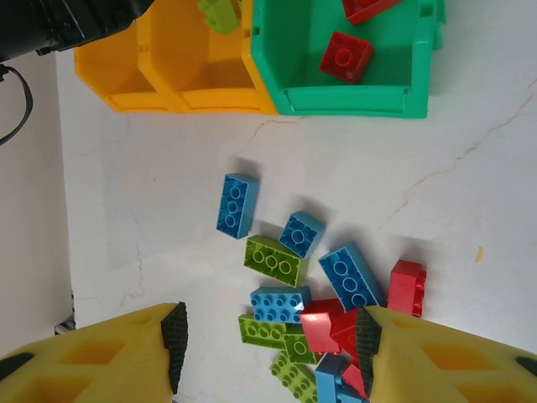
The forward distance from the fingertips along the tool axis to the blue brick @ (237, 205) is 23.6 cm.
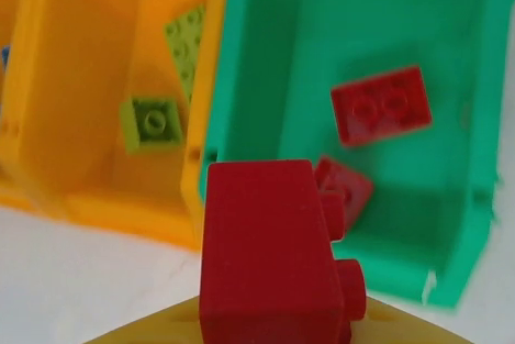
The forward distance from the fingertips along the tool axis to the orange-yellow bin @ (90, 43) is 20.6 cm.
